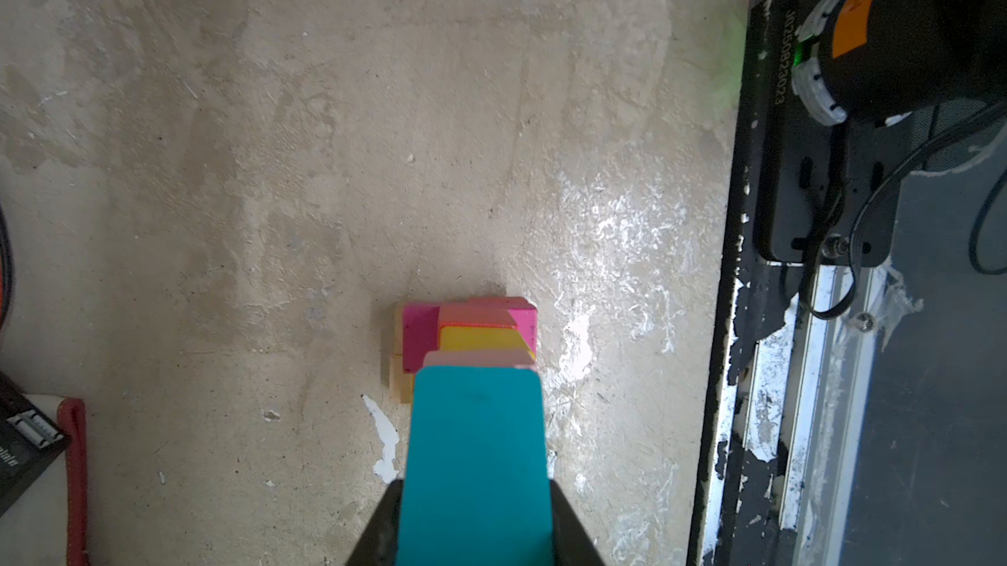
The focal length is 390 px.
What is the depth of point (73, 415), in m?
0.207
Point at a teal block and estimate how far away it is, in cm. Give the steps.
Pixel: (476, 498)
Opposite edges: (404, 478), (549, 486)
Apparent size = √((549 − 404)² + (486 − 478)²) = 145 px
True size ≈ 2.9 cm
Distance = focal length × true size ÷ apparent size = 390 × 2.9 ÷ 145 = 7.8 cm
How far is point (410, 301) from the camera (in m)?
0.214
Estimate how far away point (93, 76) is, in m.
0.195
